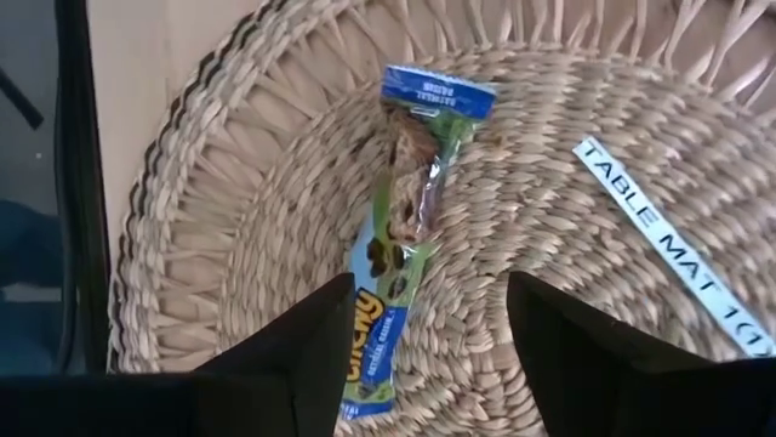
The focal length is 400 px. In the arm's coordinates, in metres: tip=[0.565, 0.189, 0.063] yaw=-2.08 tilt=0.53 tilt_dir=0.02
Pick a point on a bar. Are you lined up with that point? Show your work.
Bar: at (406, 231)
Where the gripper would land: (460, 277)
Gap right in the picture: about -0.016 m
Gap up in the picture: about 0.018 m
Picture right, in the arm's axes = (cos(yaw), sin(yaw)) = (cos(-2.08), sin(-2.08)) = (-0.487, -0.873)
Picture up, in the arm's axes = (-sin(yaw), cos(yaw)) = (0.873, -0.487)
Move = gap right * picture right + gap up * picture up = -0.016 * (-0.487, -0.873) + 0.018 * (0.873, -0.487) = (0.024, 0.005) m
Target = tip + move = (0.565, 0.189) + (0.024, 0.005) = (0.589, 0.194) m
Length of the move = sqrt(0.024^2 + 0.005^2) = 0.025 m
Lined up (within 0.02 m)? 0.025 >= 0.02, so no
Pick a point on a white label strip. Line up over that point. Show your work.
White label strip: at (650, 225)
Where the gripper would land: (460, 277)
Gap right in the picture: about 0.070 m
Gap up in the picture: about 0.020 m
Picture right, in the arm's axes = (cos(yaw), sin(yaw)) = (cos(-2.08), sin(-2.08)) = (-0.487, -0.873)
Picture up, in the arm's axes = (-sin(yaw), cos(yaw)) = (0.873, -0.487)
Move = gap right * picture right + gap up * picture up = 0.070 * (-0.487, -0.873) + 0.020 * (0.873, -0.487) = (-0.017, -0.071) m
Target = tip + move = (0.565, 0.189) + (-0.017, -0.071) = (0.548, 0.118) m
Length of the move = sqrt((-0.017)^2 + (-0.071)^2) = 0.073 m
Lined up before moving (within 0.02 m)? 0.073 >= 0.02, so no
